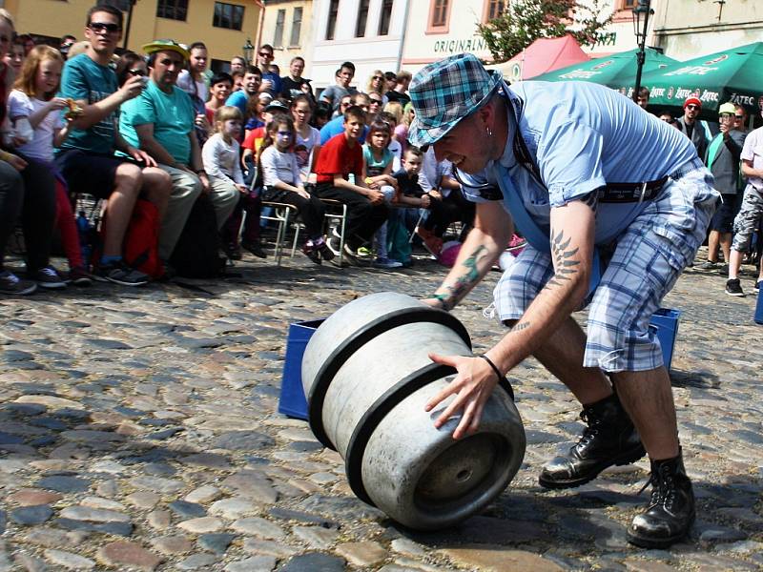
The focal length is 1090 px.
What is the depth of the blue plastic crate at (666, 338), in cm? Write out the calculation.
Endpoints: (674, 309), (667, 369)
Actual size ~ 33.4 cm
Apparent size = sqrt((674 - 667)**2 + (369 - 309)**2) = 60 px
Distance from the camera = focal length * actual size / apparent size = 1090 * 33.4 / 60 = 606.8 cm
